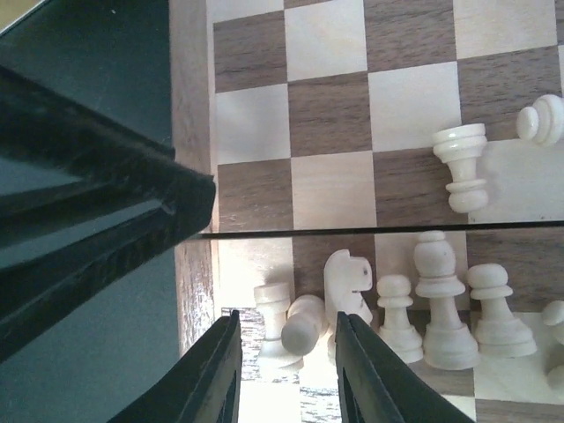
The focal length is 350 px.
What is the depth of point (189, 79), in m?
0.15
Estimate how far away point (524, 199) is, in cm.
11.4
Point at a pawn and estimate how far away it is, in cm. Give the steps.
Pixel: (502, 335)
Edges: (483, 264), (510, 357)
Size in pixels = √((510 − 483)² + (357 − 264)²) = 97 px
Actual size ≈ 2.8 cm
Depth = focal length × actual size / size in pixels = 350 × 2.8 / 97 = 10.1 cm
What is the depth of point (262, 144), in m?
0.14
